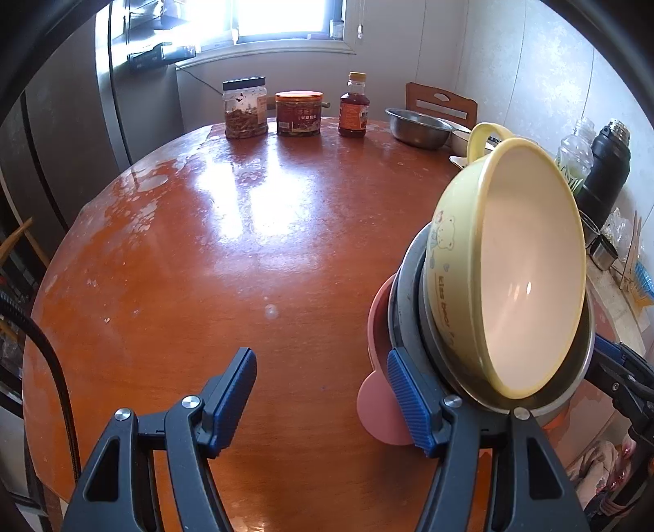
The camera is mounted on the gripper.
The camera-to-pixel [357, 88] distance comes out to 0.392 m.
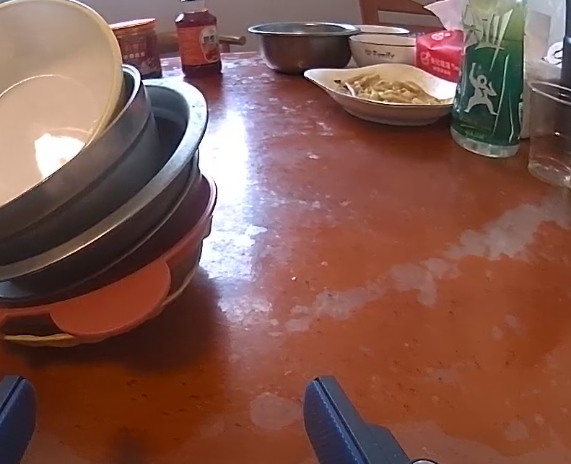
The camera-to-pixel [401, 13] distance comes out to 1.186 m.
